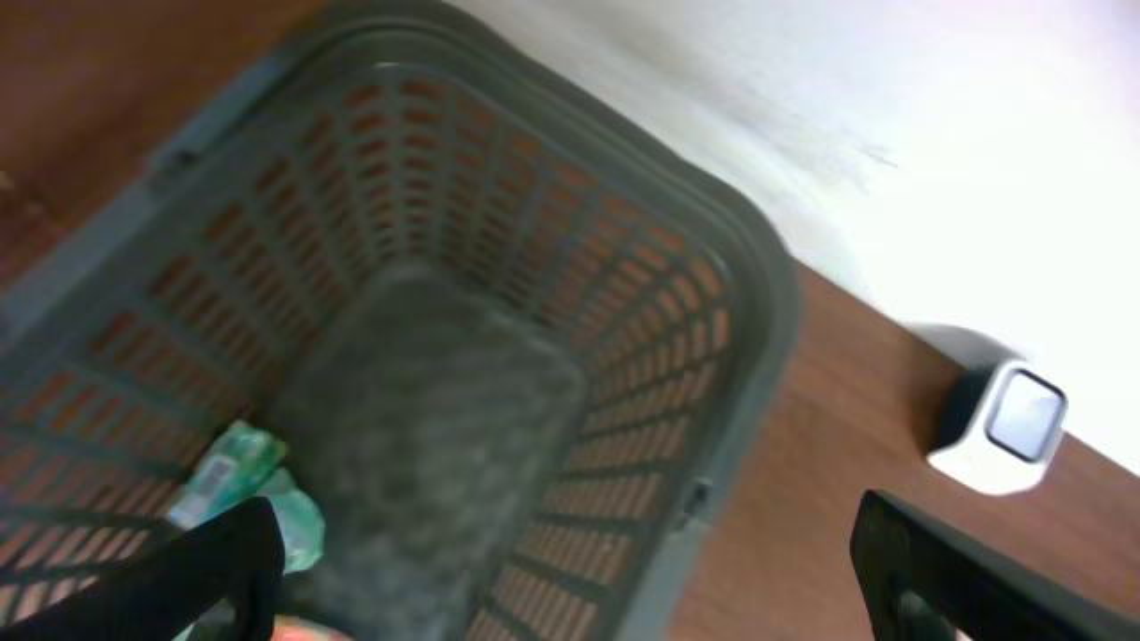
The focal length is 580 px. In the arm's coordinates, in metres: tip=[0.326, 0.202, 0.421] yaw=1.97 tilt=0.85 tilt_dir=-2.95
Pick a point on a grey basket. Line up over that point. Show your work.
Grey basket: at (405, 198)
Where the gripper would land: (445, 537)
Error right in the image ~ -0.056 m
Error up in the image ~ 0.242 m
Image right, in the arm's axes = (cos(yaw), sin(yaw)) = (cos(1.97), sin(1.97)) = (-0.389, 0.921)
Image up, in the arm's axes = (-sin(yaw), cos(yaw)) = (-0.921, -0.389)
Move = error right * image right + error up * image up = -0.056 * (-0.389, 0.921) + 0.242 * (-0.921, -0.389) = (-0.201, -0.146) m
Target = tip + move = (0.326, 0.202) + (-0.201, -0.146) = (0.125, 0.056) m
Length of the move = sqrt((-0.201)**2 + (-0.146)**2) = 0.248 m
Lined up before moving (within 0.02 m)? 0.248 >= 0.02, so no
